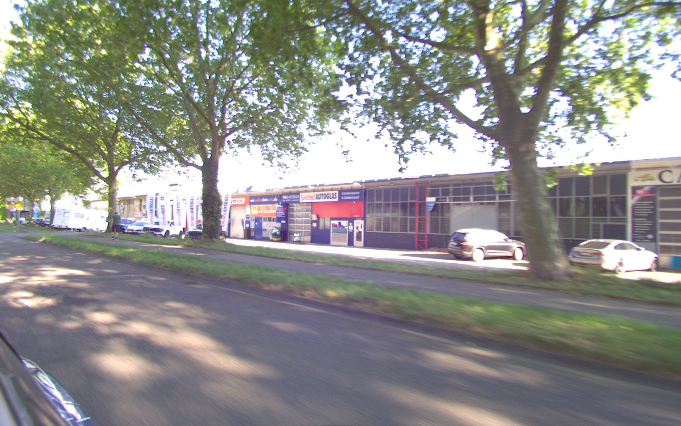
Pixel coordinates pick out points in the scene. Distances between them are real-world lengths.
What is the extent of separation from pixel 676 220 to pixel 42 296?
25224 mm

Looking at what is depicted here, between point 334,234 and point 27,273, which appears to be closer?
point 27,273

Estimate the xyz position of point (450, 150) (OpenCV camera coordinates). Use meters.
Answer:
(5.27, -2.70, 16.12)

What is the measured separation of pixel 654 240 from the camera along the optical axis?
17.8 metres

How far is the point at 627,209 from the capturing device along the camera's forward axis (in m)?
18.5

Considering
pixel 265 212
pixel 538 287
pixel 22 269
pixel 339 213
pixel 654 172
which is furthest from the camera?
pixel 265 212

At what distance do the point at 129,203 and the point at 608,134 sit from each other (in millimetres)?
65557

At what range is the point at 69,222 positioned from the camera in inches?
1572

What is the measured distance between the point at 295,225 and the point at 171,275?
2764 cm

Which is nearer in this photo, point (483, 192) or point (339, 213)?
point (483, 192)

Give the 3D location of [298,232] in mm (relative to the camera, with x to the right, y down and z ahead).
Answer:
(-4038, 2153, 38526)

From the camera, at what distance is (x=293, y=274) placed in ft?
34.2

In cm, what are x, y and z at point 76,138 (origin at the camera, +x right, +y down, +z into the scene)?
(-1437, -395, 1966)

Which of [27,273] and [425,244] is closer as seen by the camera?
[27,273]

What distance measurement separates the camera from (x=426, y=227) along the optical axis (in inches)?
1012

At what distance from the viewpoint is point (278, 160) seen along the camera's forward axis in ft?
72.3

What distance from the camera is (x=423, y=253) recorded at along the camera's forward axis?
26.1 metres

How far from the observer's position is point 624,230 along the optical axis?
18616mm

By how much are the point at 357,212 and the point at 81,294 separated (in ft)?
76.9

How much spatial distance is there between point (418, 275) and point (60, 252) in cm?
2035

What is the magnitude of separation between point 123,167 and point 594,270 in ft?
104

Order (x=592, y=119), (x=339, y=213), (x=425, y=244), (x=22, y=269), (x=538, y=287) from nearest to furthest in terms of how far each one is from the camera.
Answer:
1. (x=538, y=287)
2. (x=592, y=119)
3. (x=22, y=269)
4. (x=425, y=244)
5. (x=339, y=213)

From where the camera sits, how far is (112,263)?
13.9m
